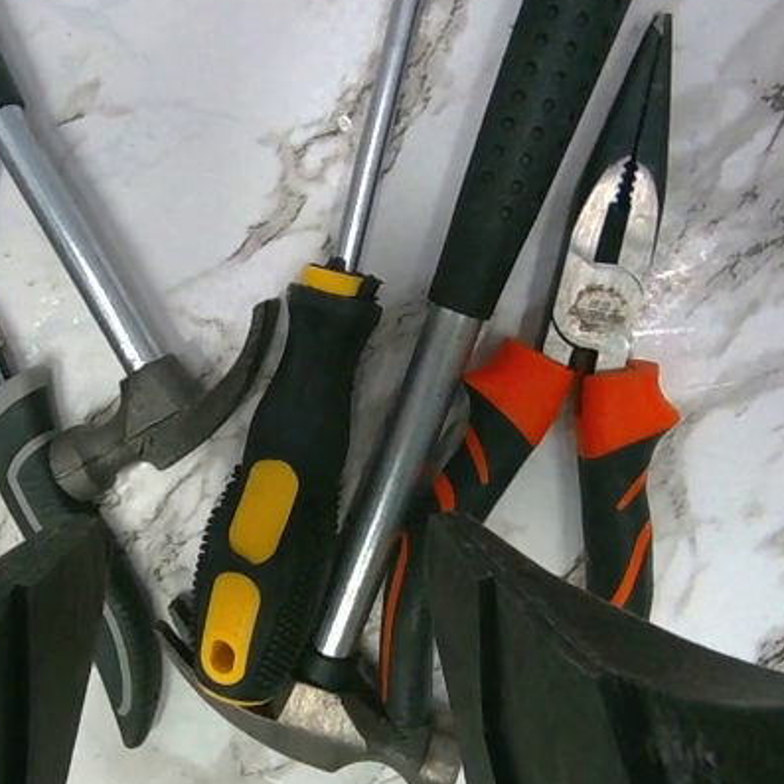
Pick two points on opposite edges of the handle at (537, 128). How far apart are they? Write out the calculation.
Physical size ≈ 1.7 cm
Edges: (488, 108), (569, 141)
Size in pixels = √((569 - 488)² + (141 - 108)²) = 87 px
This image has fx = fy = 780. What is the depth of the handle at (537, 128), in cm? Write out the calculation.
Depth = focal length × physical size / size in pixels = 780 × 1.7 / 87 = 15.2 cm
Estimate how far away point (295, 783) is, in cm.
21.4
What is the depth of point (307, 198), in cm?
17.4
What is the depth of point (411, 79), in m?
0.166
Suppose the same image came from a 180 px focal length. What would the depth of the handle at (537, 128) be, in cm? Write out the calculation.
Depth = focal length × physical size / size in pixels = 180 × 1.7 / 87 = 3.5 cm
